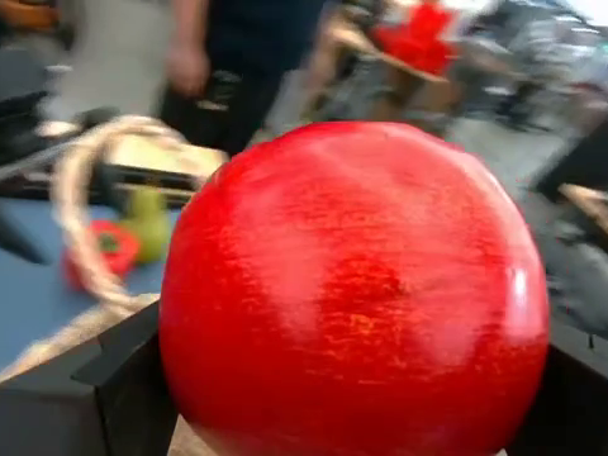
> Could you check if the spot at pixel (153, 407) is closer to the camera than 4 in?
yes
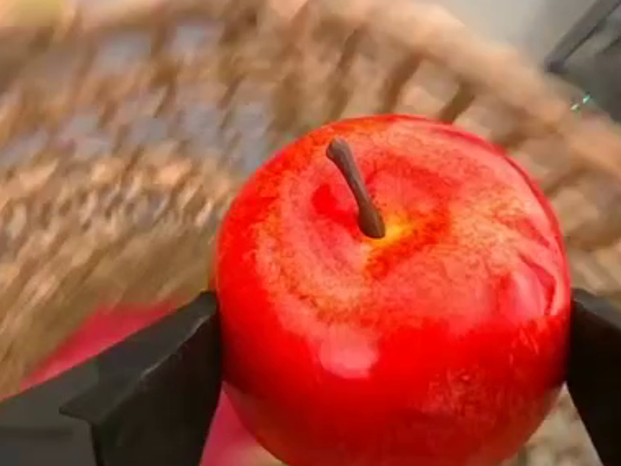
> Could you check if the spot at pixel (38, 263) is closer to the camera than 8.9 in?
no
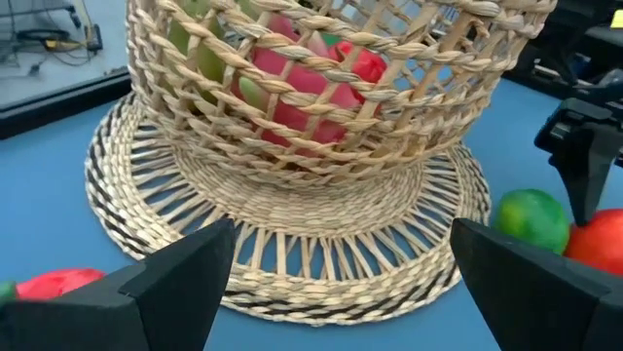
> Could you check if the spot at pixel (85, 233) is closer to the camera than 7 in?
no
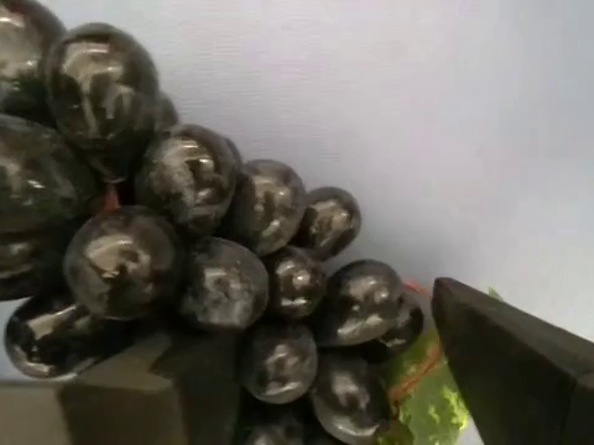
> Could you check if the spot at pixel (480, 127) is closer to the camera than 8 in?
yes
